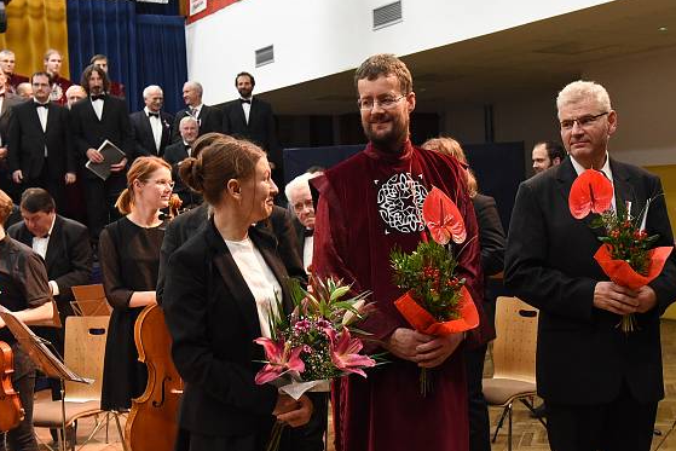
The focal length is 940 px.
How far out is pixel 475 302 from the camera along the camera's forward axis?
2.63m

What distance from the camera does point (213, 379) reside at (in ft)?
7.91

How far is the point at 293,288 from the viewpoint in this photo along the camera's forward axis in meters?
2.39

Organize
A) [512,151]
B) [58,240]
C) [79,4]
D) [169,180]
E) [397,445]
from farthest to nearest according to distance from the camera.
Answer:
[79,4] > [512,151] > [58,240] > [169,180] > [397,445]

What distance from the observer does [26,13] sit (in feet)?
39.0

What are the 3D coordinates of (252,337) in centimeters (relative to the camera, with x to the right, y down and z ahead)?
(-23, 30, 251)

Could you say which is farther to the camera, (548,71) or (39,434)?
(548,71)

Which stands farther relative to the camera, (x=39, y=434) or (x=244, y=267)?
(x=39, y=434)

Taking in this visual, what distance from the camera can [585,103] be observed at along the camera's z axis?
9.36ft

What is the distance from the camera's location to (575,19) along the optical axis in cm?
714

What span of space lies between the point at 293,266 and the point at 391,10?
6.09m

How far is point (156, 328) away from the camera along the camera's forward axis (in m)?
3.31

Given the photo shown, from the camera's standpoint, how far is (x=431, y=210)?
2471mm

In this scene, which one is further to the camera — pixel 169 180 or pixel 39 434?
pixel 39 434

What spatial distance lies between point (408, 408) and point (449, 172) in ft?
2.30

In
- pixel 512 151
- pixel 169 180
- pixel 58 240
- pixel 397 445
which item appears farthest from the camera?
pixel 512 151

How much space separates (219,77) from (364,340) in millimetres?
9900

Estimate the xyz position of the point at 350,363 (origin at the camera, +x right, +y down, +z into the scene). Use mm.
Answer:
(29, 333, 2267)

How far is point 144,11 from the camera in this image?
43.5 feet

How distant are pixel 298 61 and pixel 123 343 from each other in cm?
653

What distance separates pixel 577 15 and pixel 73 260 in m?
3.97

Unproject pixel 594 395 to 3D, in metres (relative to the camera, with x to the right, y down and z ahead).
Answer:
(0.78, 0.52, 2.82)

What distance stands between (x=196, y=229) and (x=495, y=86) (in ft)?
28.5
